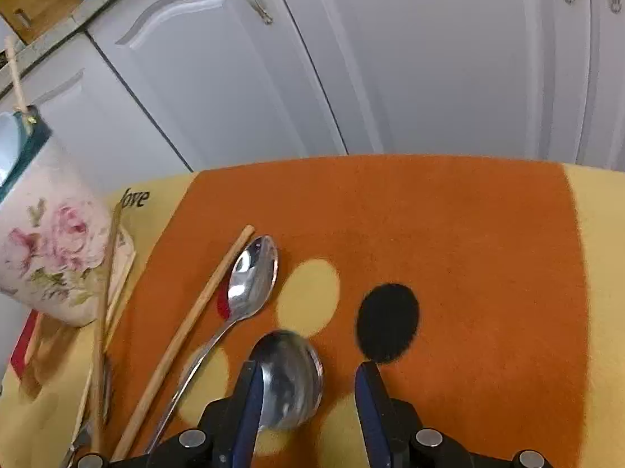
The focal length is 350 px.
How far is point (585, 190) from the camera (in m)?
0.131
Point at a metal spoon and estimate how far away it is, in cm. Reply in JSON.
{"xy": [286, 356], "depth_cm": 13.3}
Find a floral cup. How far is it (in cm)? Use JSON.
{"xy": [30, 237], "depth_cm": 15.5}
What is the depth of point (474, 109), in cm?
44.8
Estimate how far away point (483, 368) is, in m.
0.117
